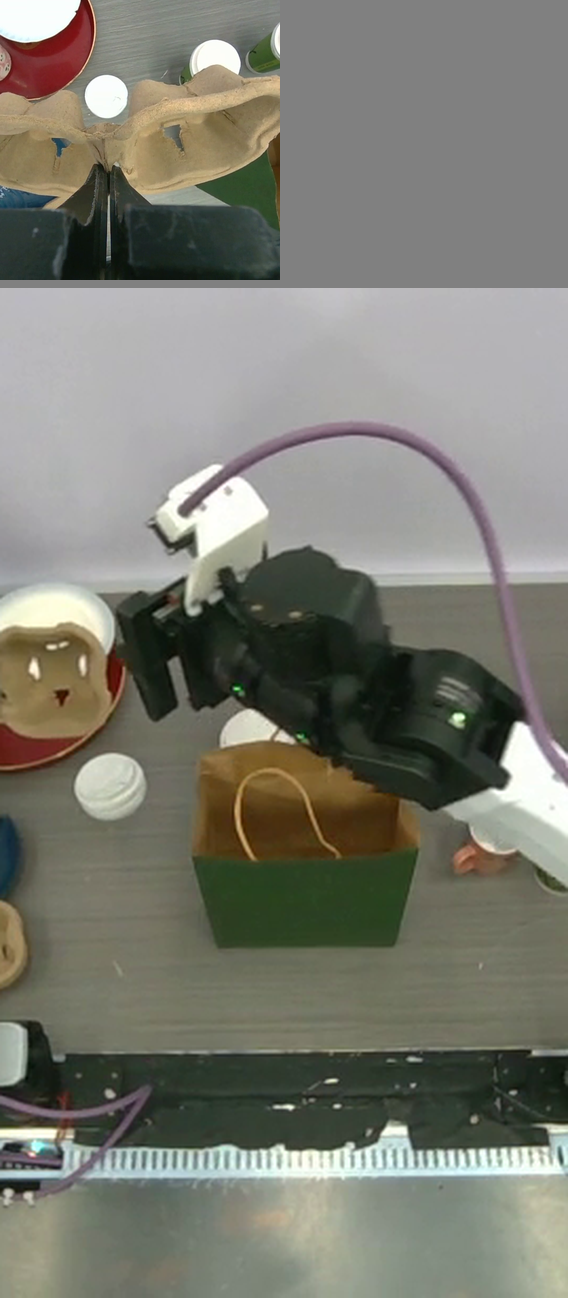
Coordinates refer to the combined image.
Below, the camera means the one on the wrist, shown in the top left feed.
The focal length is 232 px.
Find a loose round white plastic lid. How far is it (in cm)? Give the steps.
Location: (107, 96)
Endpoints: (106, 75), (106, 118)
Size in the image = 118 - 75 = 43 px
True size ≈ 9.0 cm
Distance = focal length × true size / size in the image = 232 × 9.0 / 43 = 48.6 cm
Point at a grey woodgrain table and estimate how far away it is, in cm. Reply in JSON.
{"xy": [171, 32], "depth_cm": 51.8}
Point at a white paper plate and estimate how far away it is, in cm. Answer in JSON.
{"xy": [26, 14], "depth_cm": 47.7}
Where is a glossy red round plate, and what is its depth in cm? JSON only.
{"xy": [59, 62], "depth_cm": 50.2}
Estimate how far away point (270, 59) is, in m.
0.447
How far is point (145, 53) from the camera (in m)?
0.515
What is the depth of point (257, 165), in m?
0.282
